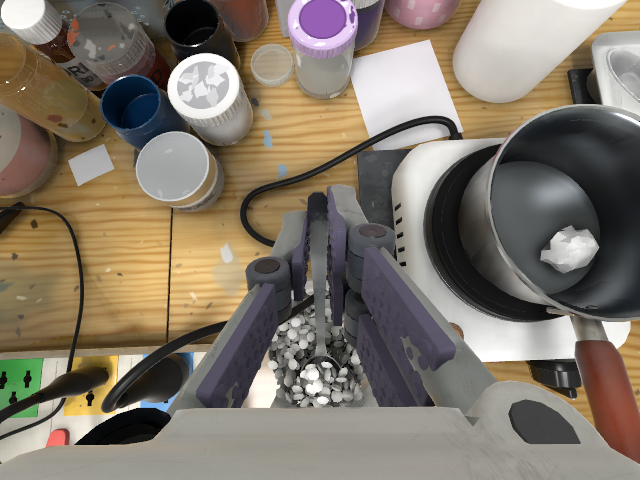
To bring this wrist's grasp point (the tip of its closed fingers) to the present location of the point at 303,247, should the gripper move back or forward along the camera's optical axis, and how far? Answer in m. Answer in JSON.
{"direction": "back", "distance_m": 0.022}

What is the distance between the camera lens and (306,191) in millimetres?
253

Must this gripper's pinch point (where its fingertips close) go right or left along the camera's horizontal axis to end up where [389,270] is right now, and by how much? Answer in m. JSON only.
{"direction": "right", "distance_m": 0.018}

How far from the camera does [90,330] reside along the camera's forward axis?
0.783 ft

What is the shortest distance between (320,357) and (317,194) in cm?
11.6

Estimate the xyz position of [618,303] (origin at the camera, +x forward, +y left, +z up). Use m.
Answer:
(0.134, -0.143, -0.030)

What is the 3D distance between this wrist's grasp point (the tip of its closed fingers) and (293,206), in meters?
0.127

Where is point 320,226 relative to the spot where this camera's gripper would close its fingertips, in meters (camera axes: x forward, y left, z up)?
(0.004, -0.001, 0.008)

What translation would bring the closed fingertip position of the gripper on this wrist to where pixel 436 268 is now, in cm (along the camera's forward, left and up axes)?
(5.2, -7.6, -1.7)

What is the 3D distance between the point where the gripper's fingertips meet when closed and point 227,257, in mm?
141

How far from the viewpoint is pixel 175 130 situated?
24.0cm

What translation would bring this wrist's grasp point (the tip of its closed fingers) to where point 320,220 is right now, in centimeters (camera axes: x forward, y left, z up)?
(0.3, -0.1, 1.0)

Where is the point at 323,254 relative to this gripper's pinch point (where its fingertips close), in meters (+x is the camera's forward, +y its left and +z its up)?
(0.011, -0.002, -0.006)

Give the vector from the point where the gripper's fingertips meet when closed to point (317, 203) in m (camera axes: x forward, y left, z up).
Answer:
(-0.001, 0.000, 0.018)

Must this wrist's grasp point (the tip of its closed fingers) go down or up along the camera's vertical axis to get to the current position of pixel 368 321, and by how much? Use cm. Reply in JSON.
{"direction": "down", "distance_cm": 2.5}

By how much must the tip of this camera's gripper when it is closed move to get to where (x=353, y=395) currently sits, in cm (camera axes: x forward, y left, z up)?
(5.6, -2.3, -10.2)

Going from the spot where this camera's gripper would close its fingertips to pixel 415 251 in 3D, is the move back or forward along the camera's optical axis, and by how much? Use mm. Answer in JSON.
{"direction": "forward", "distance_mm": 60}

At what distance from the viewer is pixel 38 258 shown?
249mm
